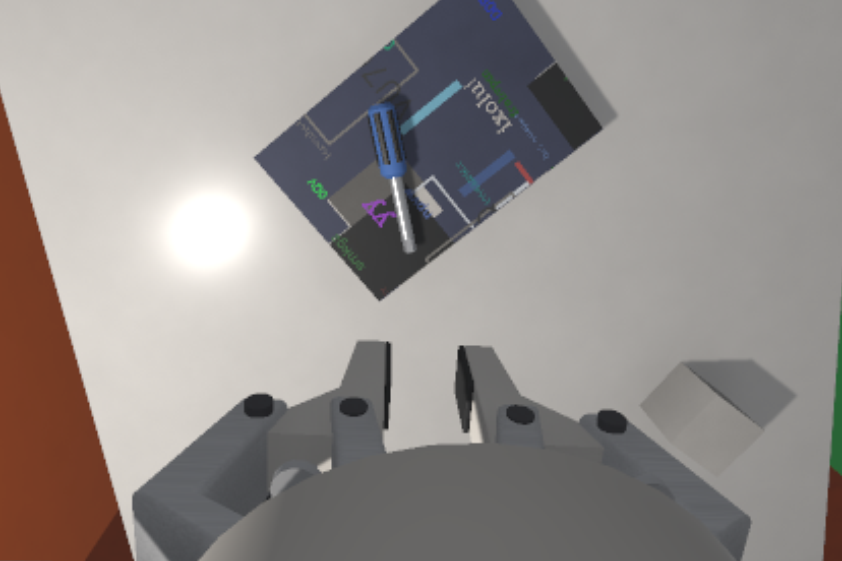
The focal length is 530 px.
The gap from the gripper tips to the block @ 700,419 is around 35.5 cm.
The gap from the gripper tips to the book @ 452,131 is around 26.2 cm.
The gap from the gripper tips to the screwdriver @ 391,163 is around 23.9 cm.
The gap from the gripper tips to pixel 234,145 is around 30.2 cm.
